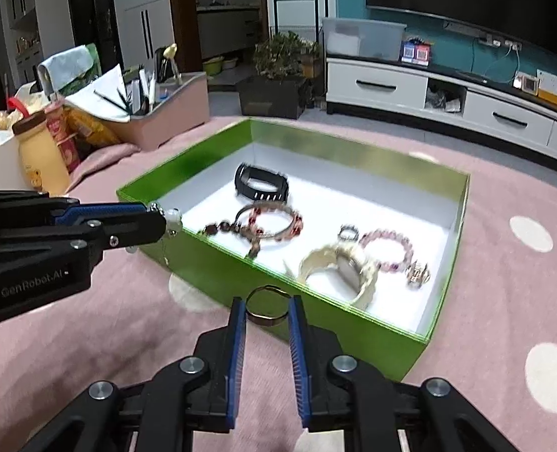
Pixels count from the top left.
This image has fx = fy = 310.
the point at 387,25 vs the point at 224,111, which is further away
point at 224,111
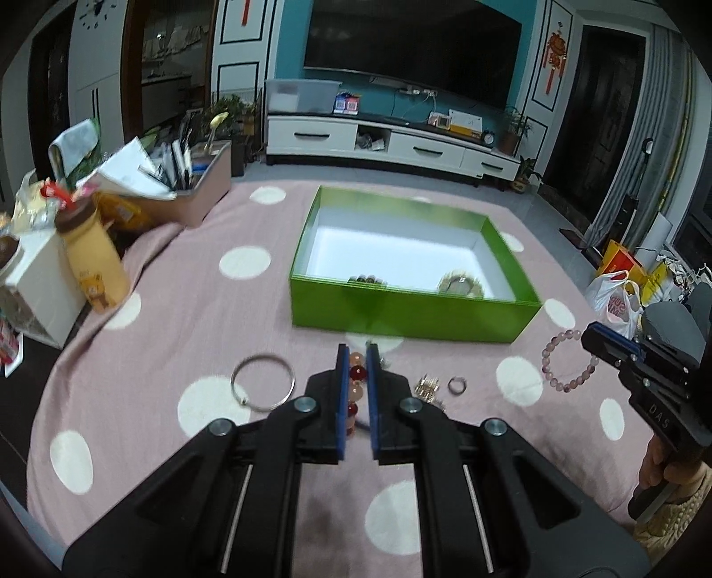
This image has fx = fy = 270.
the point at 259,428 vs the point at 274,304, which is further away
point at 274,304
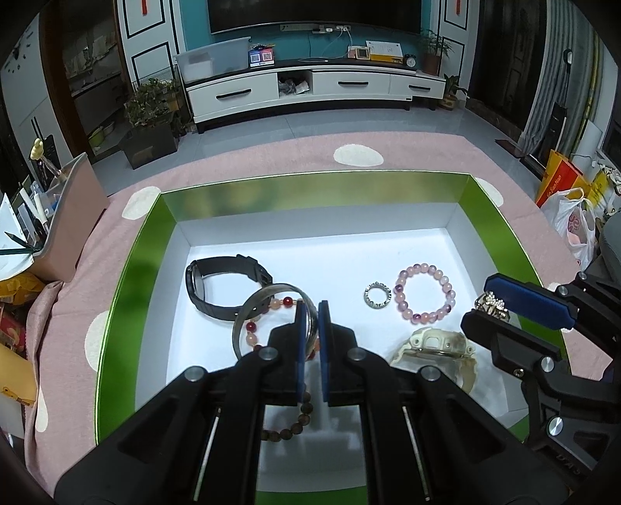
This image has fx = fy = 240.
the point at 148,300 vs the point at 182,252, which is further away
point at 182,252
